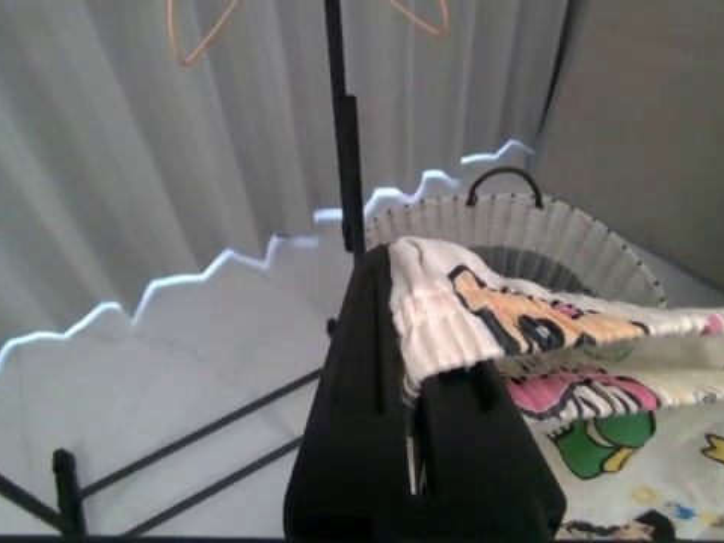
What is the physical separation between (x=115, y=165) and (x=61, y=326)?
0.499 m

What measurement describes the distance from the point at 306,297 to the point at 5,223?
2.522ft

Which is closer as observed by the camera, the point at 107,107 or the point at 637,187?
the point at 107,107

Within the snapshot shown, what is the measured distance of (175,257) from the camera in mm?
1423

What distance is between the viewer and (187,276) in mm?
1474

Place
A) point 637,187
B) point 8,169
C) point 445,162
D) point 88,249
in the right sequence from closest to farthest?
point 8,169 < point 88,249 < point 637,187 < point 445,162

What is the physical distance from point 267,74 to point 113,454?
3.232 ft

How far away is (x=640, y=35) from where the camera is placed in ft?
4.333

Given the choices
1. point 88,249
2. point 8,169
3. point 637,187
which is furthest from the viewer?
point 637,187

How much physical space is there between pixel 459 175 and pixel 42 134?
131.1 cm

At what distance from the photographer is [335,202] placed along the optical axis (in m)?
1.649

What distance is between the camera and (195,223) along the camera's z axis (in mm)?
1387

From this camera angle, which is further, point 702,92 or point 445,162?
point 445,162

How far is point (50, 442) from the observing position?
3.722 feet

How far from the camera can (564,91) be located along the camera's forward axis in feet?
5.152

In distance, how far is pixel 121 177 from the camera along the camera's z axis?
120.7 cm

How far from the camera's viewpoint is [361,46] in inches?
51.72

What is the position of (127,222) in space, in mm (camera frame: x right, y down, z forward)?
(-628, -131, 1291)

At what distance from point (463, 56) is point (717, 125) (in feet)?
2.308

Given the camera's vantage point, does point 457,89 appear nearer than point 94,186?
No

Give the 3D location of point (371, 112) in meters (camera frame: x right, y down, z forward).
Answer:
(0.030, -0.479, 1.475)

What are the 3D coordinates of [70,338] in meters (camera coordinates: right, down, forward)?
(-0.819, 0.189, 1.343)

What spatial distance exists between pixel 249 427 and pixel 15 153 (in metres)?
0.802
